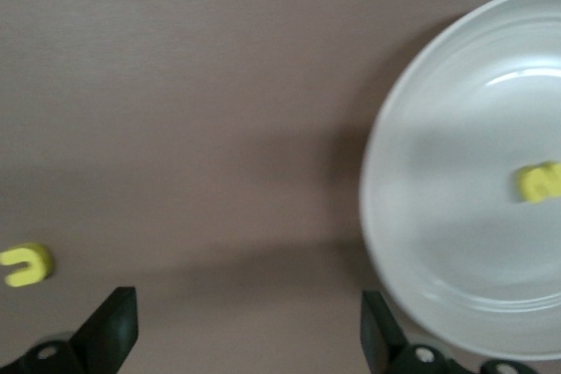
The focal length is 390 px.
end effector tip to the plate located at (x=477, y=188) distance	14.0 cm
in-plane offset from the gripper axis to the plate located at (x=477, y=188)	right: 12.3 cm, up: 3.6 cm
